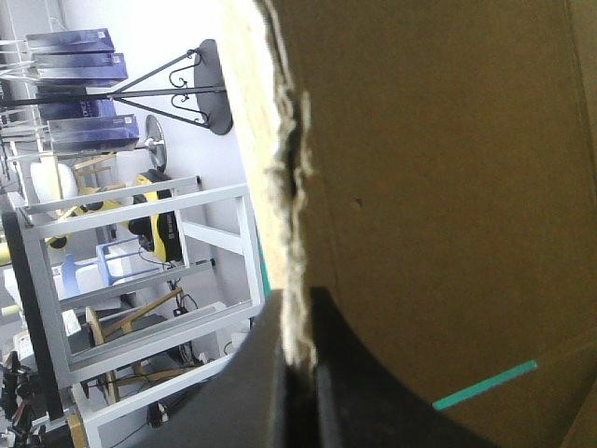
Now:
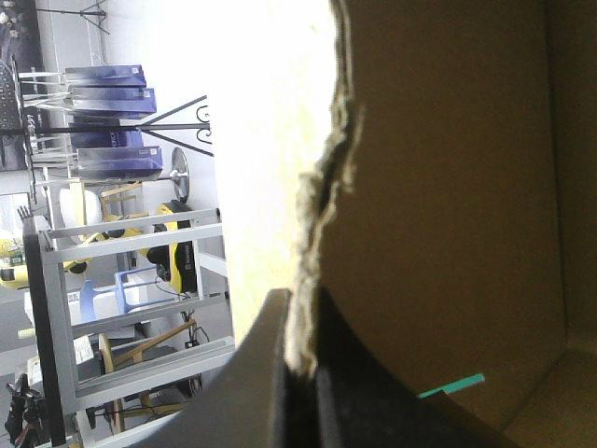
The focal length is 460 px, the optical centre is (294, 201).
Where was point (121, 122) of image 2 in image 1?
[89, 91]
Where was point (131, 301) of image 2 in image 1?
[115, 273]
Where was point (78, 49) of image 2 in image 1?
[37, 13]
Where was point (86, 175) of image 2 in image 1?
[59, 148]
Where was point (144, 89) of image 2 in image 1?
[112, 54]
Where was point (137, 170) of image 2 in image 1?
[113, 140]
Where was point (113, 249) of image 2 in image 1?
[94, 223]
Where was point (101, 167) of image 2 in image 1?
[74, 139]
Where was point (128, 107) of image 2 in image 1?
[97, 74]
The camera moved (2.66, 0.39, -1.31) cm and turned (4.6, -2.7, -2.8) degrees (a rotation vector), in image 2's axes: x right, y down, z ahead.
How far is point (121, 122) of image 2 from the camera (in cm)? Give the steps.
Match in image 1: (89, 91)
Lens distortion: small
With the camera's turn undone = (89, 91) rotated by (-4.6, 2.7, 2.8) degrees = (122, 122)
Shift in x = 122 - 121 = 1 px, too small to triangulate
Depth by eye ≈ 275.6 cm
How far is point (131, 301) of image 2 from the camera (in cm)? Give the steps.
Match in image 1: (115, 273)
Lens distortion: small
With the camera's turn undone = (115, 273) rotated by (-4.6, 2.7, 2.8) degrees = (133, 301)
Shift in x = 133 - 131 = 2 px, too small to triangulate
Depth by eye ≈ 472.9 cm
